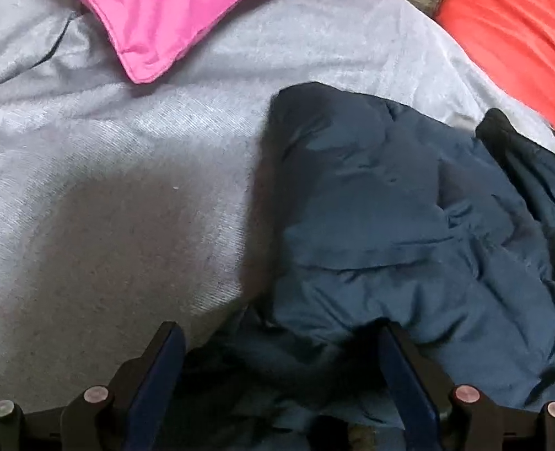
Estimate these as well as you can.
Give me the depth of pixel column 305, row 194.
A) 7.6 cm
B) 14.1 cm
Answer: B
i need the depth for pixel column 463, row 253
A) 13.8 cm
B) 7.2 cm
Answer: A
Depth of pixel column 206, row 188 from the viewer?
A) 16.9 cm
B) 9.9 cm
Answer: A
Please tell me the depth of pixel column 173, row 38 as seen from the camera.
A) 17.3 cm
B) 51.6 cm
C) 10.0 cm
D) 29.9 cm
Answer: A
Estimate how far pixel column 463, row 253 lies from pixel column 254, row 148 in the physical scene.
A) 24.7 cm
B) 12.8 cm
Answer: B
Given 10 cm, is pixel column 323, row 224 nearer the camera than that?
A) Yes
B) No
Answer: B
